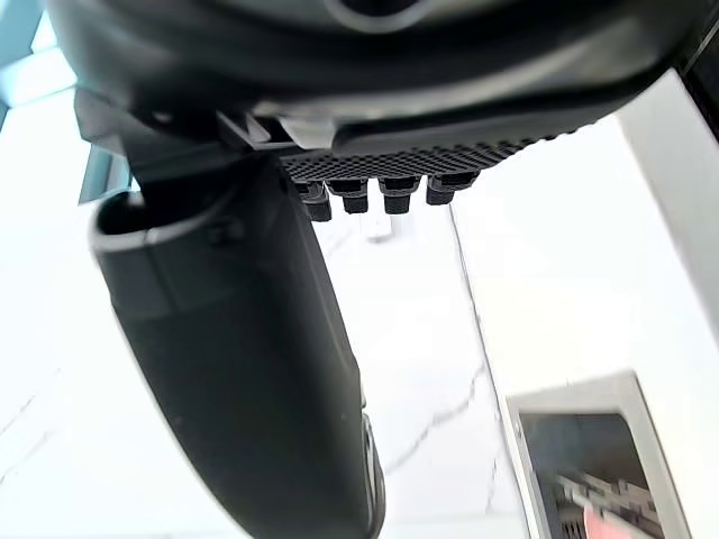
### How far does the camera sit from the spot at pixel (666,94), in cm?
17.6

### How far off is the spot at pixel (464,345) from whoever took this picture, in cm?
66.3

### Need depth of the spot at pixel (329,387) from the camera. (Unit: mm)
67

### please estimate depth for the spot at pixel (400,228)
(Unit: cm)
79.2

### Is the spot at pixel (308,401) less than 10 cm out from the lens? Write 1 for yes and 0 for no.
1

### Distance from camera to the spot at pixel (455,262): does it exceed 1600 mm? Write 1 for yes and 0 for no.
0

